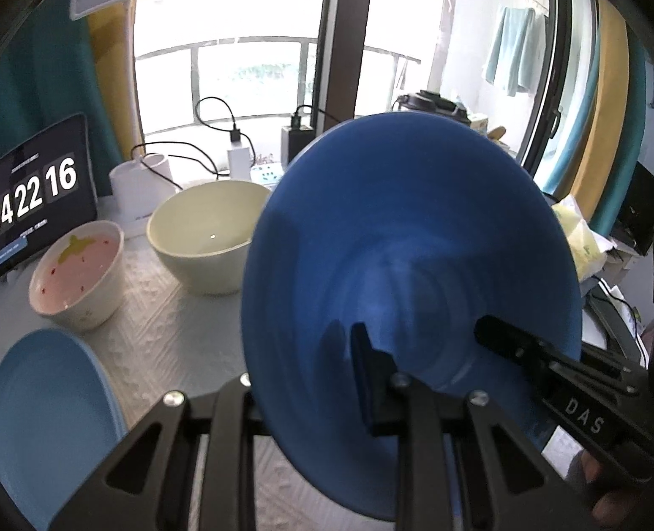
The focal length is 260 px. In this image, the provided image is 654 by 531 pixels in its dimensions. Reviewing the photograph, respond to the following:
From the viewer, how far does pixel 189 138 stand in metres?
1.441

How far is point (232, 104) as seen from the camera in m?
1.494

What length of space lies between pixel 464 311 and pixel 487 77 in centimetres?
195.0

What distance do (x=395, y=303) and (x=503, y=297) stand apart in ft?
0.242

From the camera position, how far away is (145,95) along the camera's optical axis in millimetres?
1149

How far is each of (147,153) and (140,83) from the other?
164.8cm

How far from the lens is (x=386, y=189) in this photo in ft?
0.423

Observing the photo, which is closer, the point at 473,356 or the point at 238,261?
the point at 473,356

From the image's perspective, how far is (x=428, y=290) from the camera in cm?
16.1

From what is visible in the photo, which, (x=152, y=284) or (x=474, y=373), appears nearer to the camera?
(x=474, y=373)

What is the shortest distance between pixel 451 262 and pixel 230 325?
0.570 ft

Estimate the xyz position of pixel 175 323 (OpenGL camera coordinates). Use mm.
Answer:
(-129, -49, -190)

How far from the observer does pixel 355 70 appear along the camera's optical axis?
0.381 m

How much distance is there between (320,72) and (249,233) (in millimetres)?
374

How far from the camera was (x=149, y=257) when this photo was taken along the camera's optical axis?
0.239 meters

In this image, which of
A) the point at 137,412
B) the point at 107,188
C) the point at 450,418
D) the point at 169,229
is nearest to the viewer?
the point at 450,418

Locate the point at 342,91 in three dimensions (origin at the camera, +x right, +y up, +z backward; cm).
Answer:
(3.0, 32.6, -40.7)

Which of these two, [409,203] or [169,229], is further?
[169,229]

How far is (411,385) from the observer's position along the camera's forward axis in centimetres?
7.5

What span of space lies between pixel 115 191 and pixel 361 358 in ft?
1.182

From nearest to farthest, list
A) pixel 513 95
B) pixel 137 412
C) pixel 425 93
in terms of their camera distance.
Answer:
pixel 137 412, pixel 425 93, pixel 513 95

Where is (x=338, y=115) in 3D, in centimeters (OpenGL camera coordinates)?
(2.2, 28.8, -44.1)

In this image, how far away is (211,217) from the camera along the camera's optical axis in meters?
0.245
